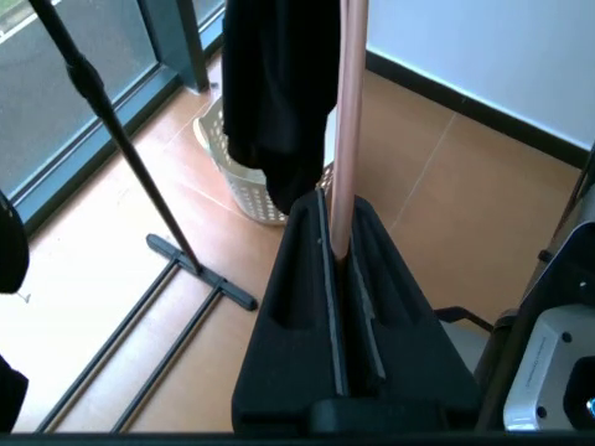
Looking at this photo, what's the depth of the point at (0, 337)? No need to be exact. 1173 mm
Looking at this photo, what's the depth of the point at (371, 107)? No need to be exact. 1577 mm
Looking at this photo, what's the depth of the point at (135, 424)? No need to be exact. 1074 mm
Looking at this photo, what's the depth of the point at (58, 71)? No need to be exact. 1141 mm
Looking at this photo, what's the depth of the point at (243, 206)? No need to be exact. 1278 mm
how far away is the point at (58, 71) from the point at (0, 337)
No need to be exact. 797 mm
